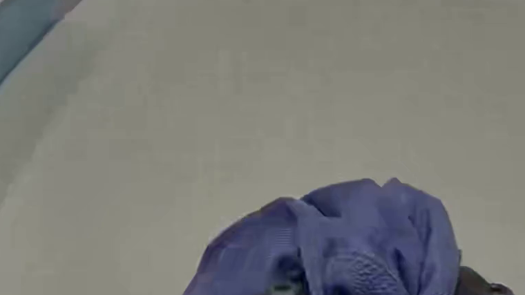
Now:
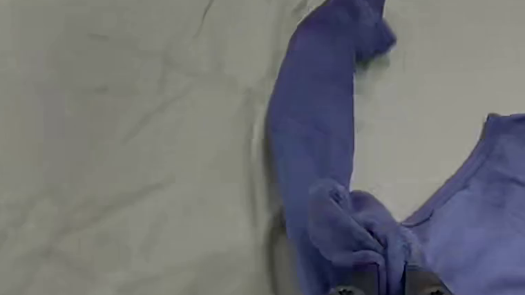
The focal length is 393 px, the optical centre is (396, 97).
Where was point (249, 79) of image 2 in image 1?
[285, 169]
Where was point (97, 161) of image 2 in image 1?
[199, 235]
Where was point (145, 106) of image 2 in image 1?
[222, 197]
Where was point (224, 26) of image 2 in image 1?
[261, 135]
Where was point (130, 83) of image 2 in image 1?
[209, 184]
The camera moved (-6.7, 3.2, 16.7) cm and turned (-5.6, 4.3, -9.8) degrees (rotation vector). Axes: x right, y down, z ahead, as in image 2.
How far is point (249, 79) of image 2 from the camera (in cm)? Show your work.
Match in image 1: (285, 169)
Lens distortion: too large to triangulate
Depth ~ 30.8 cm
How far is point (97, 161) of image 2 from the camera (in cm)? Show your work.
Match in image 1: (199, 235)
Lens distortion: too large to triangulate
Depth ~ 21.5 cm
